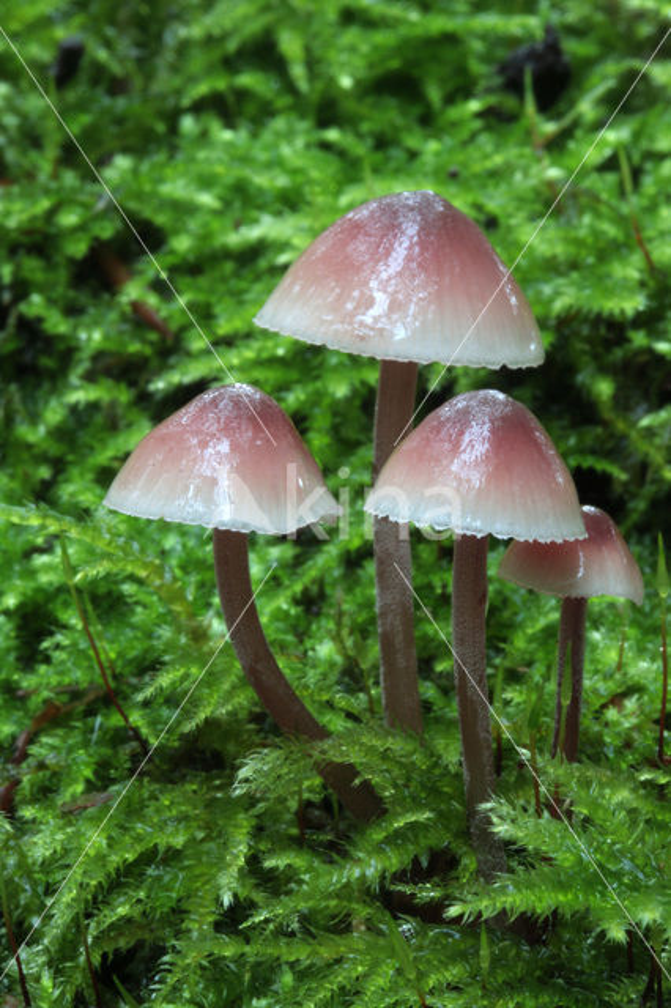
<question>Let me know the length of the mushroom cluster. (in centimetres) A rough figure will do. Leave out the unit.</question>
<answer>8</answer>
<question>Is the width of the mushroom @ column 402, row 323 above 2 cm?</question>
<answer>Yes</answer>
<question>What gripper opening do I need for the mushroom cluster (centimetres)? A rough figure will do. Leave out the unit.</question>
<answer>5</answer>
